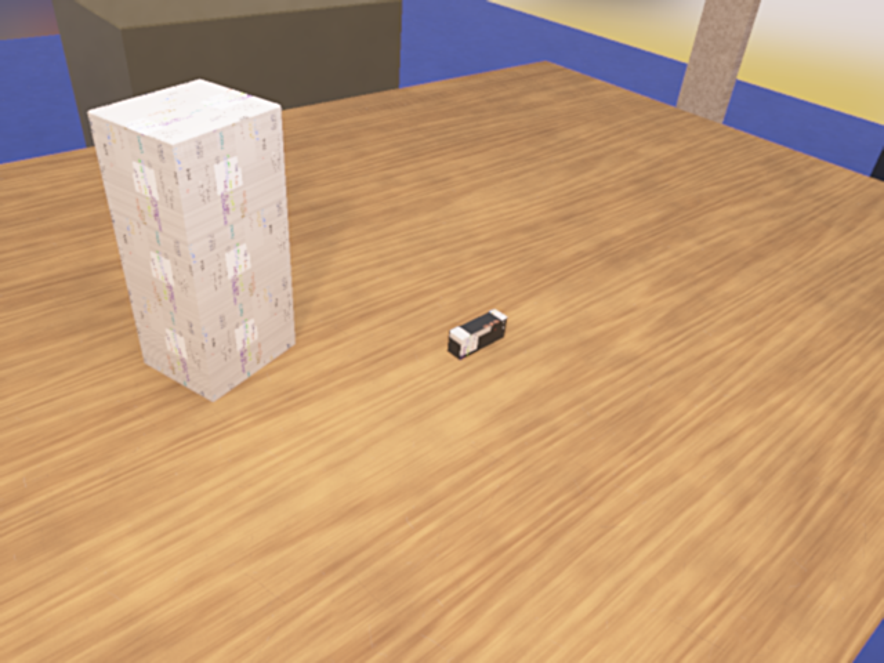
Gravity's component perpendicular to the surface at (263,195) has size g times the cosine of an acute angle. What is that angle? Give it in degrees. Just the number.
90
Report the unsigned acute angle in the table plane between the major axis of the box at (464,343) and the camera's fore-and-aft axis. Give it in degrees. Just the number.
45
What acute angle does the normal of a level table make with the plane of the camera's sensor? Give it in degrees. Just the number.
36
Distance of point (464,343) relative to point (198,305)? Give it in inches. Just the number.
8.2
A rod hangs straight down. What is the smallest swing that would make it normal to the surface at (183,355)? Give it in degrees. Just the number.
90
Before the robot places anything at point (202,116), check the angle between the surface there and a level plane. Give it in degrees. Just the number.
0
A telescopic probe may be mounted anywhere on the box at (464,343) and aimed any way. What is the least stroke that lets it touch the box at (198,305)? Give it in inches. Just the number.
4.9
